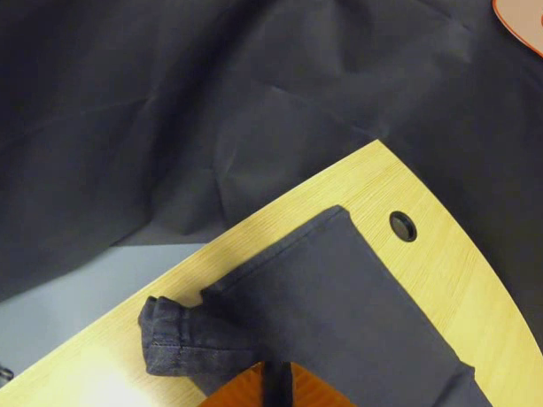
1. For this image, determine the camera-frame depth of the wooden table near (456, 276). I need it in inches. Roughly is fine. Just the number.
15
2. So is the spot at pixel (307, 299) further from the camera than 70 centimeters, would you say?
No
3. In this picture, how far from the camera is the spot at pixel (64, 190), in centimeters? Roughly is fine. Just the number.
51
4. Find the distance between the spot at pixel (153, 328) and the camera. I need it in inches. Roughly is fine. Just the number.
7
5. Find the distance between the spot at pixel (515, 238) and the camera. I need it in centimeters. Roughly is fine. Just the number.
40
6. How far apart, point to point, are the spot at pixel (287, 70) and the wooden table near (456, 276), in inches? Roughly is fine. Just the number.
23
